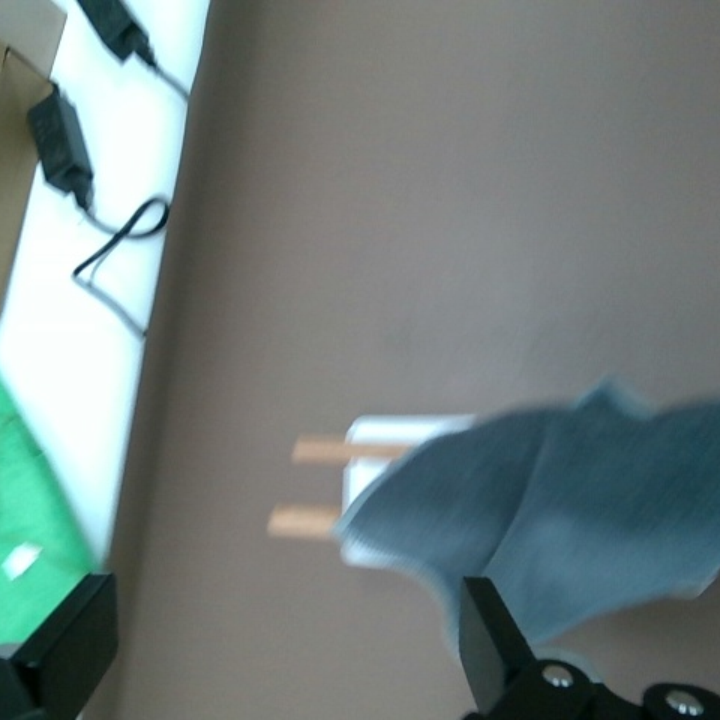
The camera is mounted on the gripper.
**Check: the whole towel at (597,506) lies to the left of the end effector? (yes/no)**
No

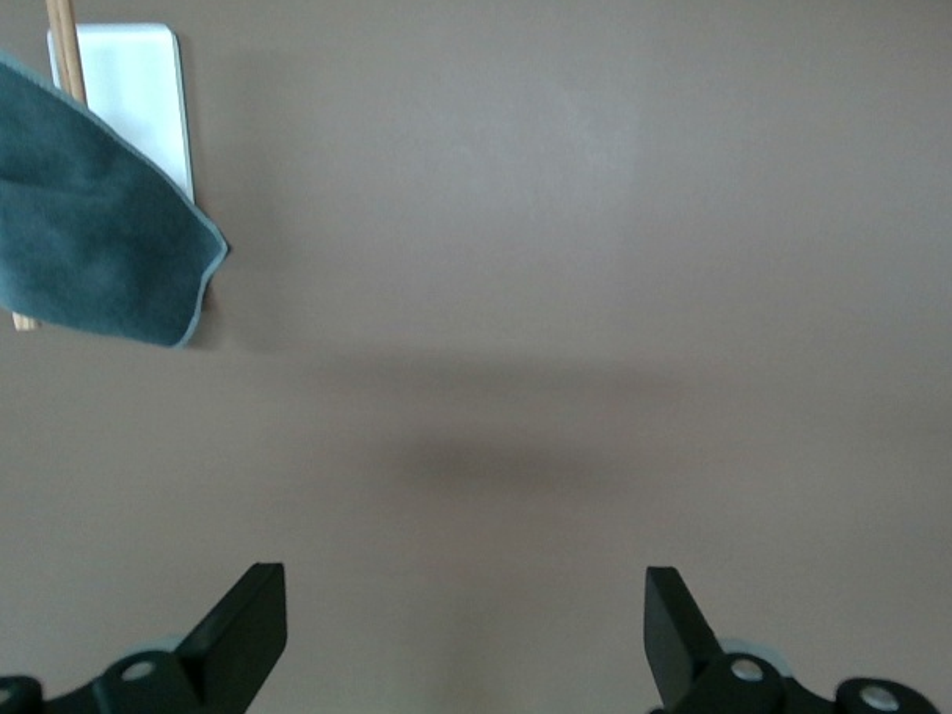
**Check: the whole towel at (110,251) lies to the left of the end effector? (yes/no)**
Yes

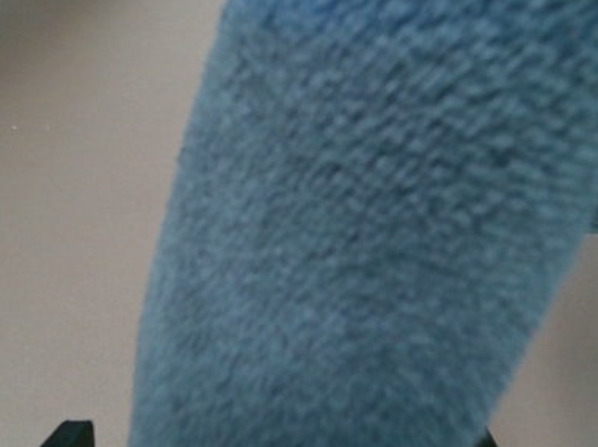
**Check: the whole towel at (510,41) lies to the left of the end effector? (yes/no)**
No

